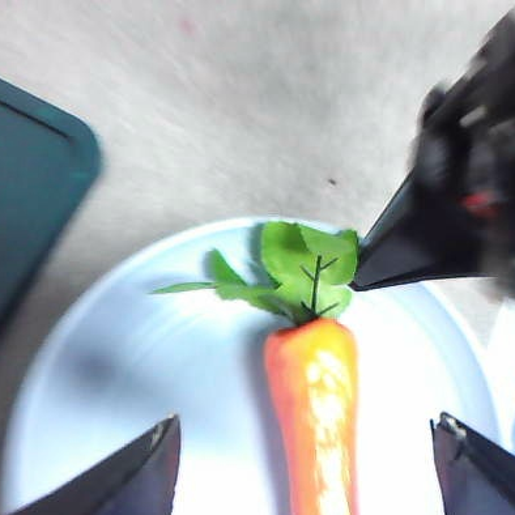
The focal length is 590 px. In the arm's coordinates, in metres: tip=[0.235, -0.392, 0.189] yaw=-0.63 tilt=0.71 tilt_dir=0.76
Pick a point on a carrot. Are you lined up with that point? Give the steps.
Carrot: pixel (319, 484)
Spot straight below the gripper: (256, 484)
Offset right in the picture ≈ 0.026 m
Offset up in the picture ≈ -0.002 m
Picture right, in the arm's axes = (cos(yaw), sin(yaw)) = (cos(-0.63), sin(-0.63)) = (0.808, -0.589)
Picture up, in the arm's axes = (-sin(yaw), cos(yaw)) = (0.589, 0.808)
Move = offset right · picture right + offset up · picture up = 0.026 · (0.808, -0.589) + (-0.002) · (0.589, 0.808) = (0.020, -0.017) m
Goal = tip + move = (0.235, -0.392) + (0.020, -0.017) = (0.255, -0.409) m
Length of the move = √(0.020² + (-0.017)²) = 0.026 m
Lined up (within 0.02 m)? 0.026 ≥ 0.02, so no
